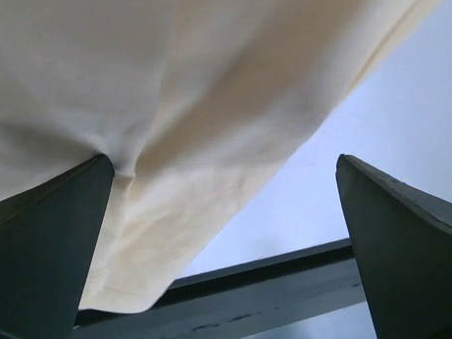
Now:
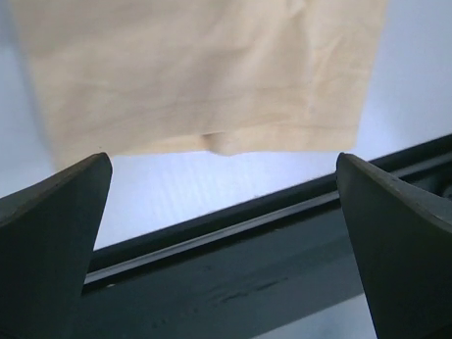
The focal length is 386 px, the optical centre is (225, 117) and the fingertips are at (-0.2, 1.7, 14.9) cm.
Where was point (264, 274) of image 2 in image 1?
[241, 307]
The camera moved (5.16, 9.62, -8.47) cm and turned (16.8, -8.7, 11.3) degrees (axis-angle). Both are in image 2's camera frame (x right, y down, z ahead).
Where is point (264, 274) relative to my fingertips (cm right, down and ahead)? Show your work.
Match in image 1: (241, 307)
Lens distortion: small
Corrected for the turn = (241, 307) rotated by (-16.8, 8.7, -11.3) degrees = (371, 469)
Shift in y = 469 - 274 = 195 px
Pixels from centre = 469 - 117 = 352 px
Depth = (focal length * move down - pixels from centre * move ahead) / shift = (386 * 9.62 - 352 * (-8.47)) / 195 = (3713.32 - (-2981.44)) / 195 = 6694.76 / 195 = 34.3 cm
Right of the camera = (x - centre x) * depth / focal length = (264 - 225) * 34.3 / 386 = 3.5 cm
Down from the camera = (y - centre y) * depth / focal length = (274 - 117) * 34.3 / 386 = 14.0 cm
Offset = (right, down, depth) - fingertips = (3.5, 14.0, 34.3) - (-0.2, 1.7, 14.9) = (3.7, 12.3, 19.4) cm
Would the fingertips close on that exact spot? no
